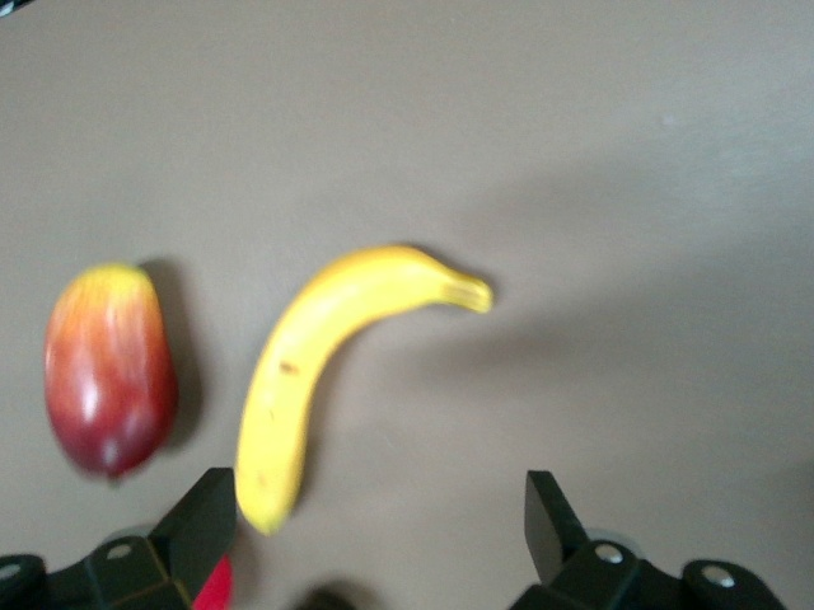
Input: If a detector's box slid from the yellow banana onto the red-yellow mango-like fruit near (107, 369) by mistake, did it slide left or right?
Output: left
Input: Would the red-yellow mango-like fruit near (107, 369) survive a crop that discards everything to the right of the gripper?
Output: yes
